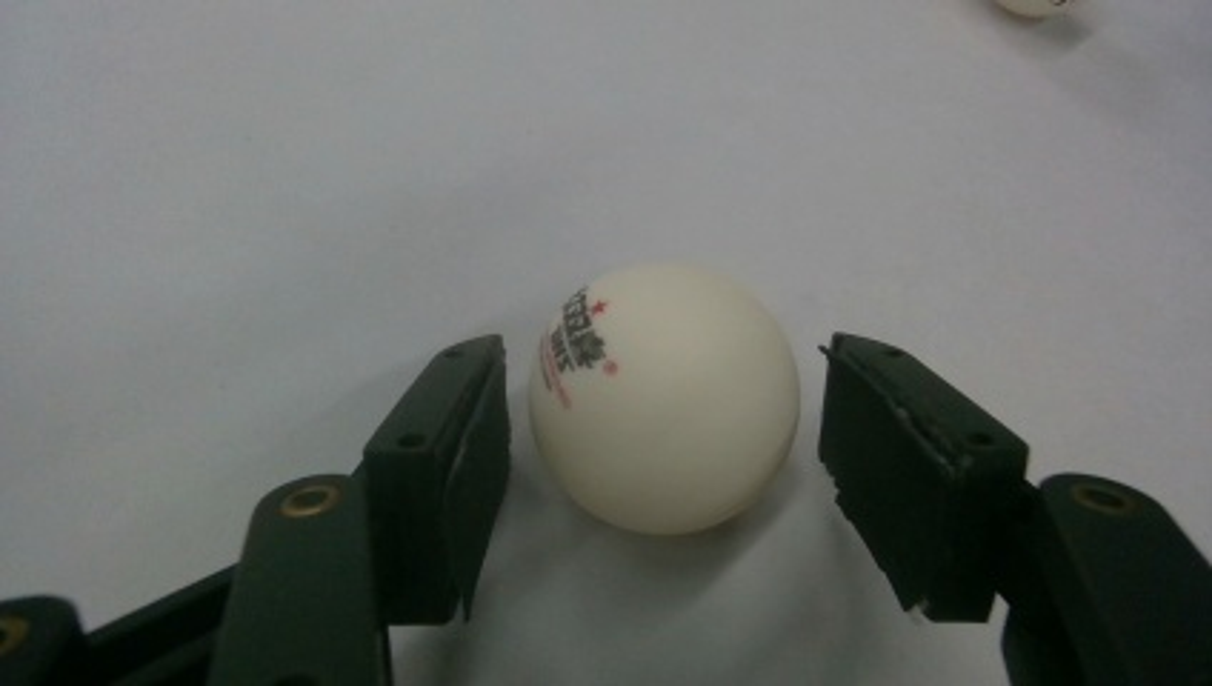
The white ping-pong ball is roughly 3.7cm across.
